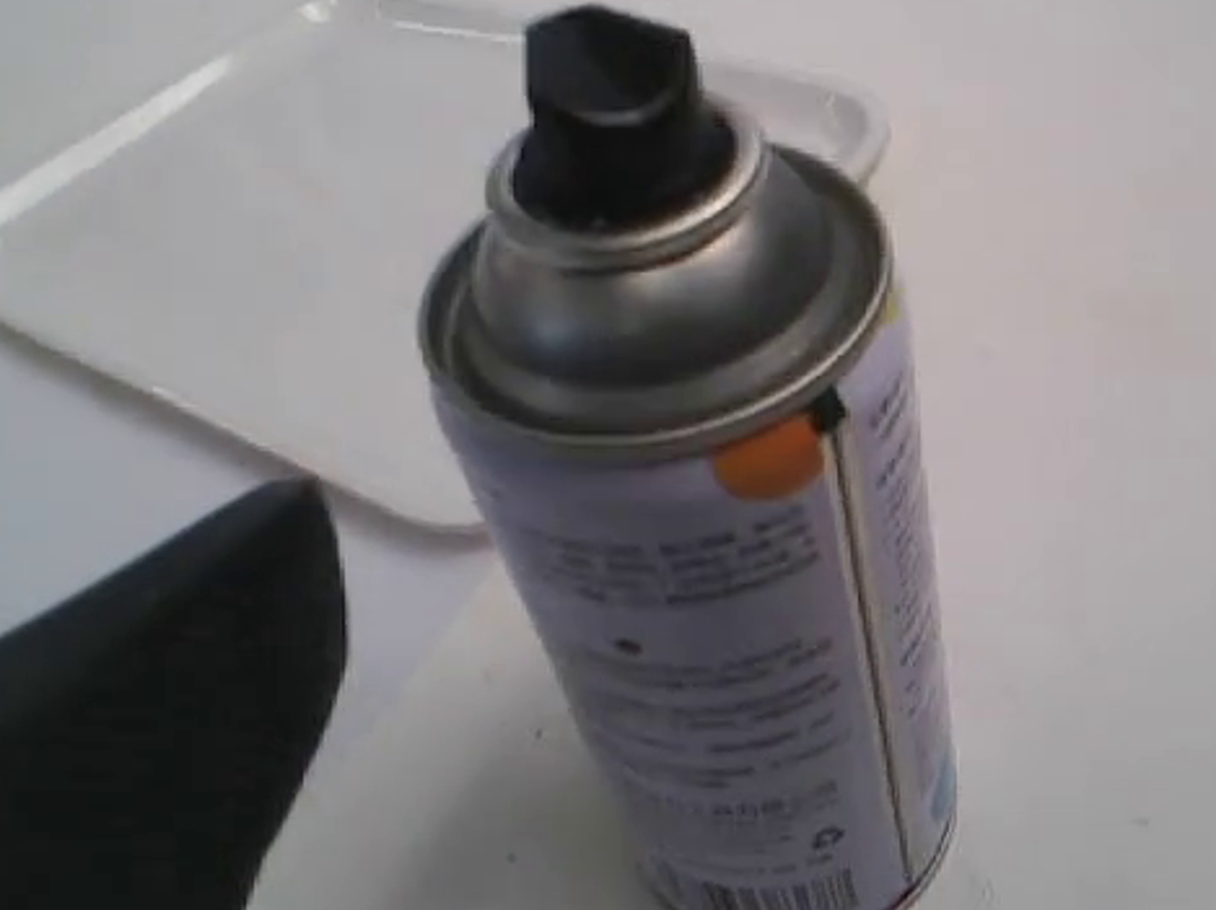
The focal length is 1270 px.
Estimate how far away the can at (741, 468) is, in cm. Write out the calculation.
Actual span ≈ 5.4 cm
Edge pixels: (492, 531), (919, 424)
Span in pixels = √((919 − 492)² + (531 − 424)²) = 440 px
Depth = focal length × actual span / span in pixels = 1270 × 5.4 / 440 = 15.6 cm
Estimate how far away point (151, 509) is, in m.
0.32
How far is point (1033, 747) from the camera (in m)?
0.25
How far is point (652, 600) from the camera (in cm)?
15.0
